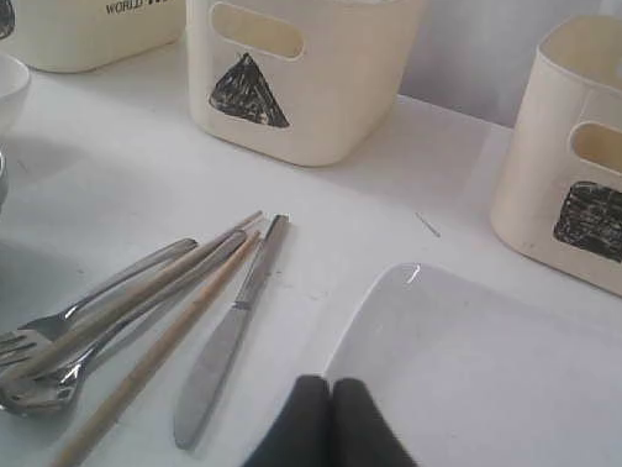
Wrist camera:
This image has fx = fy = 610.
* **the knife at pixel (x=226, y=337) left/right from fingers:** 61 mm left
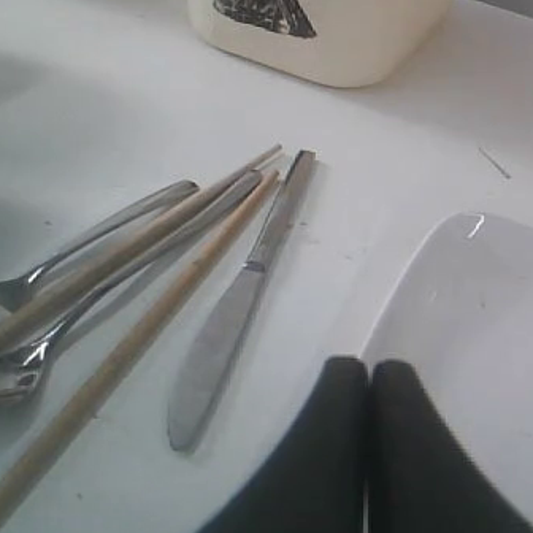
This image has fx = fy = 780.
* **the knife at pixel (x=232, y=316) left/right from fingers:** 62 mm left
